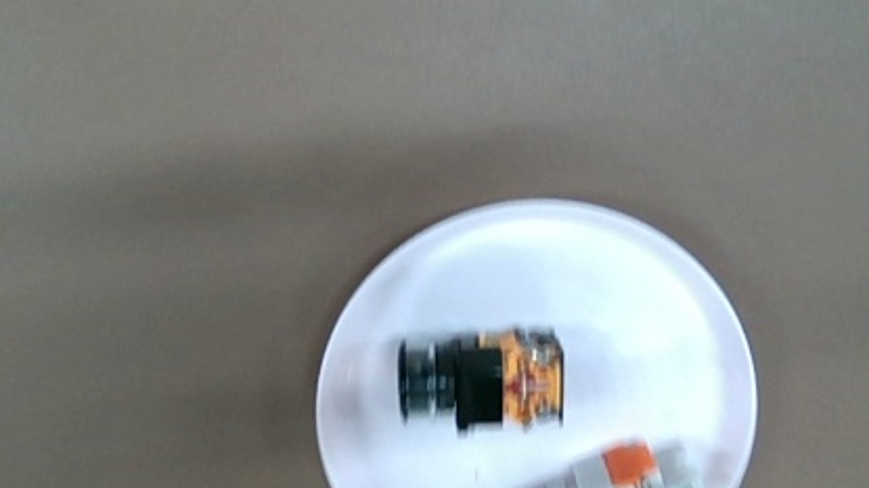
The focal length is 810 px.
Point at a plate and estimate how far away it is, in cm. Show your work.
Pixel: (660, 371)
Edge pixels: (317, 406), (754, 406)
Apparent span = 754 − 317 = 437 px
Real span ≈ 18.8 cm
Distance from the camera = focal length × real span ÷ apparent span = 810 × 18.8 ÷ 437 = 34.8 cm
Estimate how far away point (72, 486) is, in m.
0.376
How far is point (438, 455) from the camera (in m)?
0.365
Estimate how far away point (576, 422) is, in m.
0.360
